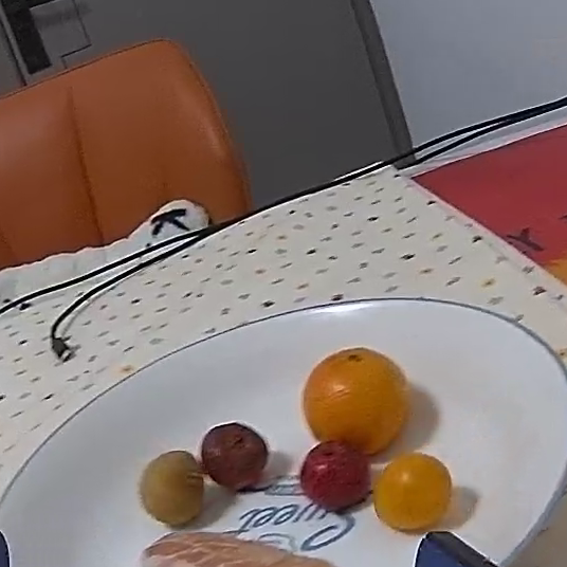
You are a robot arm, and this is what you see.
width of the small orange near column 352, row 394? 3.8 cm
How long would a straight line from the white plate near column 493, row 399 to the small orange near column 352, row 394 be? 5.1 cm
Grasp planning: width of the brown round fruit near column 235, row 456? 2.5 cm
